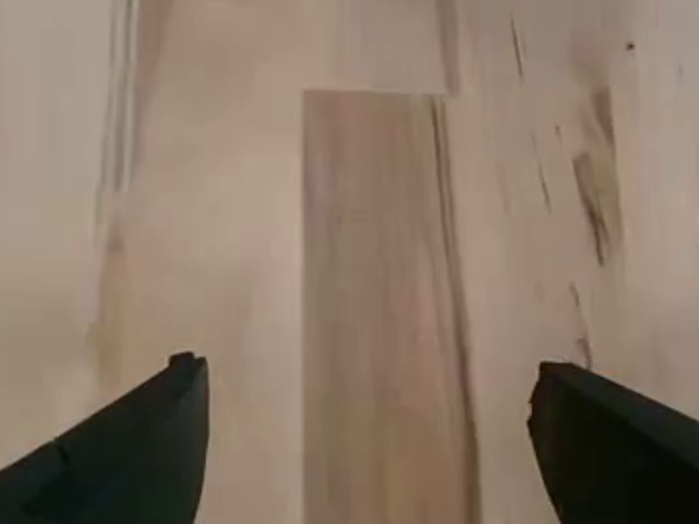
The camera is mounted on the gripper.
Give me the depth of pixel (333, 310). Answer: 16.6 centimeters
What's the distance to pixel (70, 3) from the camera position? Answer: 16.9 centimeters
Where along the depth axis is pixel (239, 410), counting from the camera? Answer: 15.8 centimeters
